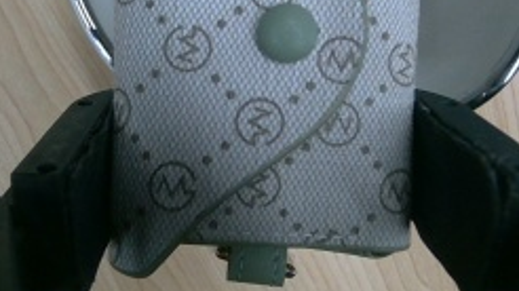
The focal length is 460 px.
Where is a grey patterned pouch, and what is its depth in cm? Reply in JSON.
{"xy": [266, 49], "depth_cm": 7.9}
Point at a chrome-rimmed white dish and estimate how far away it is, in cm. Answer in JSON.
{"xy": [503, 9], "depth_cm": 11.5}
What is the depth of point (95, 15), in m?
0.118
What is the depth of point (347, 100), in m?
0.081
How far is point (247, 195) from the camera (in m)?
0.081
